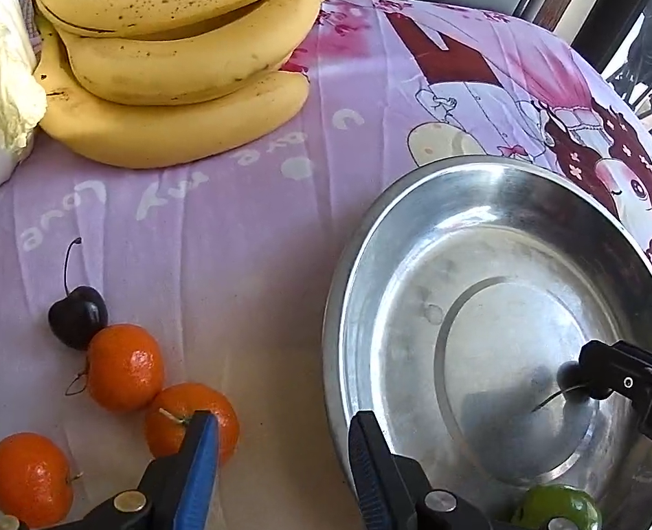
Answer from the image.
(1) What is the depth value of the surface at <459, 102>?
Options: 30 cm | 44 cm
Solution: 30 cm
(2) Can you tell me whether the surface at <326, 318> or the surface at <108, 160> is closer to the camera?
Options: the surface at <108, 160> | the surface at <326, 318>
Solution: the surface at <326, 318>
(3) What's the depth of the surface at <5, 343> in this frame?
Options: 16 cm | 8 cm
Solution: 16 cm
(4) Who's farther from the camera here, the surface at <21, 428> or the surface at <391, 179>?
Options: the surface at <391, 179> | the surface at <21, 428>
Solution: the surface at <391, 179>
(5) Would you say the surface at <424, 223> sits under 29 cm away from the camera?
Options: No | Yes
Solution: Yes
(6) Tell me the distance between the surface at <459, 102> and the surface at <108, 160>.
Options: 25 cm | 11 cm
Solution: 25 cm
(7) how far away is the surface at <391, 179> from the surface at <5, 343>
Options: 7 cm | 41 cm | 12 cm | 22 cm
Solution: 22 cm
